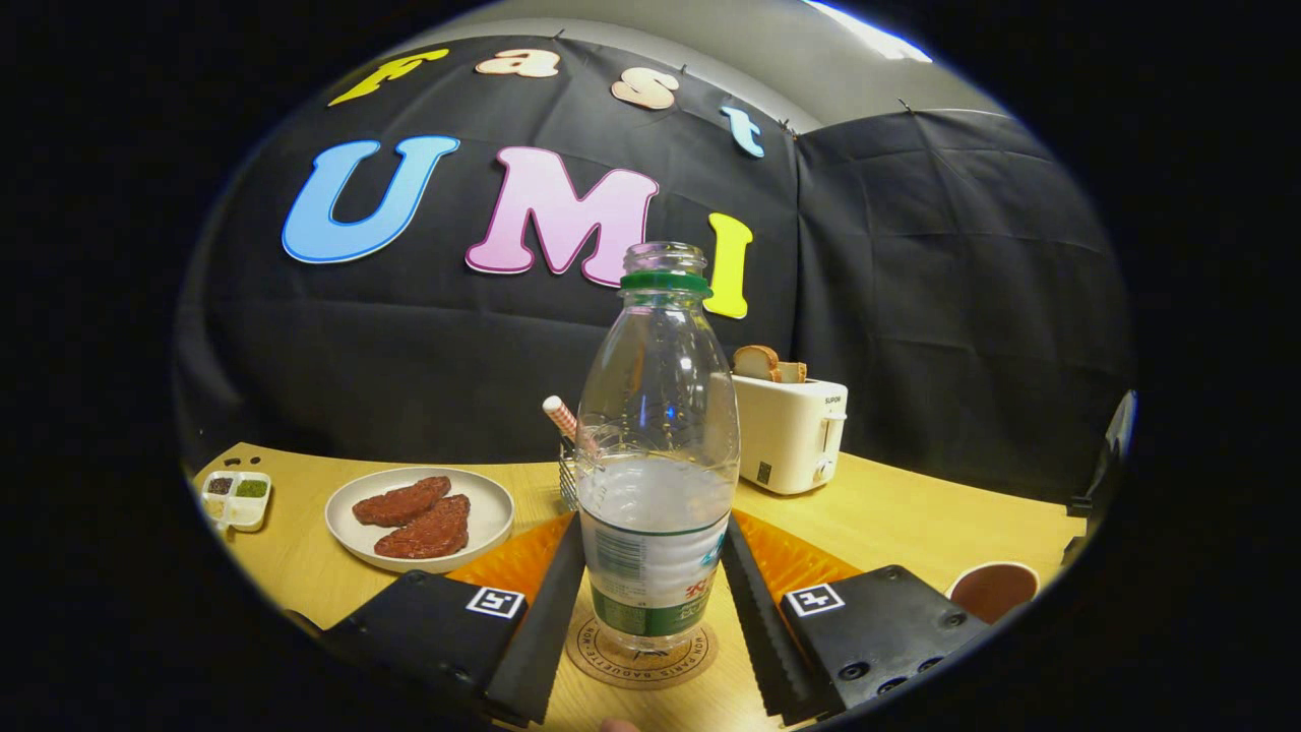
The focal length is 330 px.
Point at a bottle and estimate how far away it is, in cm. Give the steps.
Position in the image: (657, 408)
Edges: (577, 446), (738, 446)
Apparent size = 738 - 577 = 161 px
Actual size ≈ 5.5 cm
Distance from the camera = focal length · actual size / apparent size = 330 · 5.5 / 161 = 11.3 cm
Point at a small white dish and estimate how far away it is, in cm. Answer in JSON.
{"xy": [490, 522], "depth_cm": 25.7}
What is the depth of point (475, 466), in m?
0.421
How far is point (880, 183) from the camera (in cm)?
77.0
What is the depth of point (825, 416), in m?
0.371
